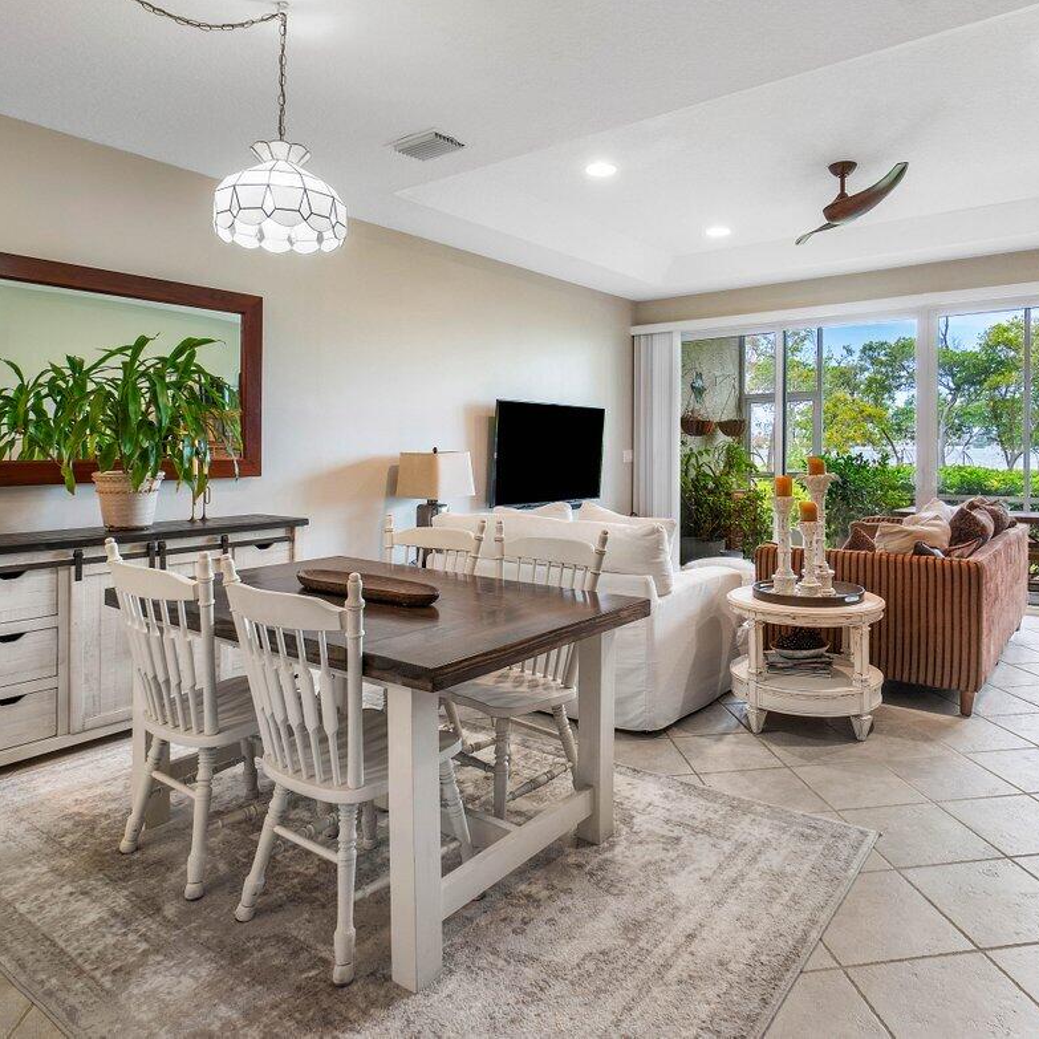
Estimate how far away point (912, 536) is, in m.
3.83
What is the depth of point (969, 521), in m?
4.00
